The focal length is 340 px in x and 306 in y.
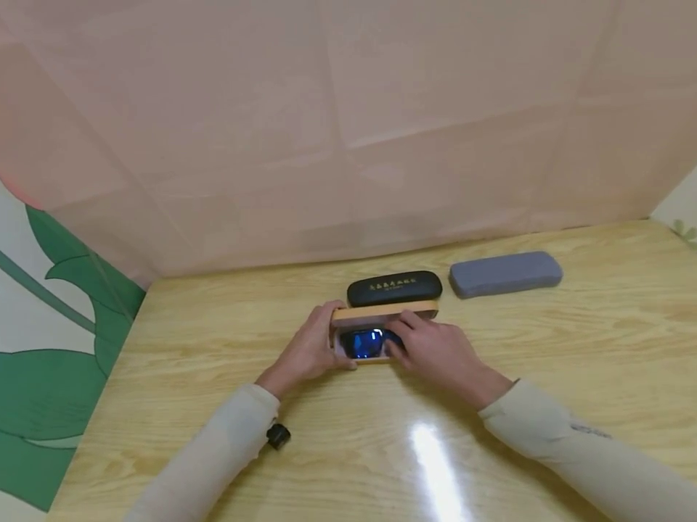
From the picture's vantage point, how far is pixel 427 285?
0.606 m

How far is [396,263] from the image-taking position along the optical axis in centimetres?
69.5

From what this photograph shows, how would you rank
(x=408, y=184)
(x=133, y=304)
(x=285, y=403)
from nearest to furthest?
1. (x=285, y=403)
2. (x=408, y=184)
3. (x=133, y=304)

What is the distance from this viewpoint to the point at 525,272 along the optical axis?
1.937 feet

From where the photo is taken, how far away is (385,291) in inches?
23.62

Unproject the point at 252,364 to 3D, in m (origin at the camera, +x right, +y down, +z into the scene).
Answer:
(-0.161, 0.194, 0.565)

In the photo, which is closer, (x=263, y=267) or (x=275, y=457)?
(x=275, y=457)

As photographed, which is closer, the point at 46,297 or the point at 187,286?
the point at 46,297

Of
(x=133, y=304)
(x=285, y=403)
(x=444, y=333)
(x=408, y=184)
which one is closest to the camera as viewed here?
(x=444, y=333)

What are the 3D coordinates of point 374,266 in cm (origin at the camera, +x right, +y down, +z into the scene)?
(5.0, 1.1, 69.9)

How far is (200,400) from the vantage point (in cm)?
52.3

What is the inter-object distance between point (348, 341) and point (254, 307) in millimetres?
207

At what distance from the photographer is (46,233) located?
1.602 ft

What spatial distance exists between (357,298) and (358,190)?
0.204 m

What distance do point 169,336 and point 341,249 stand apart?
14.93 inches

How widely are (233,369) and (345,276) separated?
277 mm

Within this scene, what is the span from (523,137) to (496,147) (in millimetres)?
37

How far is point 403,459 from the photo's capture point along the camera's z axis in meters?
0.448

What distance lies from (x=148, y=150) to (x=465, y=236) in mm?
573

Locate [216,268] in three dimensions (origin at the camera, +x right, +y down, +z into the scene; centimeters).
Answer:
(-28.2, 1.8, 71.0)

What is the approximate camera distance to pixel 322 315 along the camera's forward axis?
0.501 m

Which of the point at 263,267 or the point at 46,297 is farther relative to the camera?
the point at 263,267

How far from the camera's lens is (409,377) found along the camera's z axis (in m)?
0.487
